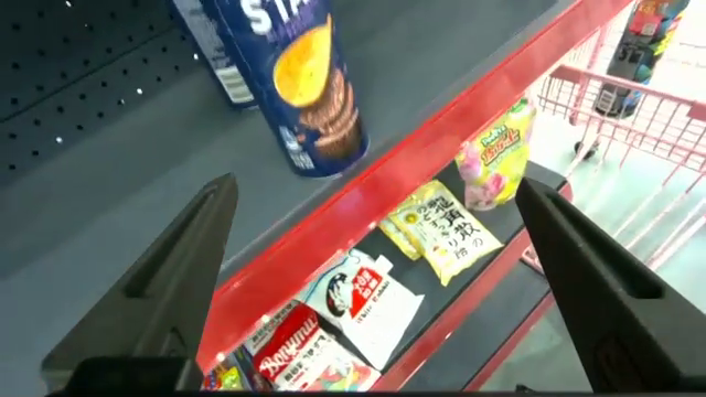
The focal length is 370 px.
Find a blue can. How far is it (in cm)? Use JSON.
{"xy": [280, 29], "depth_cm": 18.5}
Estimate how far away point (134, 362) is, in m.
0.07
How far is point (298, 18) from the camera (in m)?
0.18
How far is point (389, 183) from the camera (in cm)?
27.9
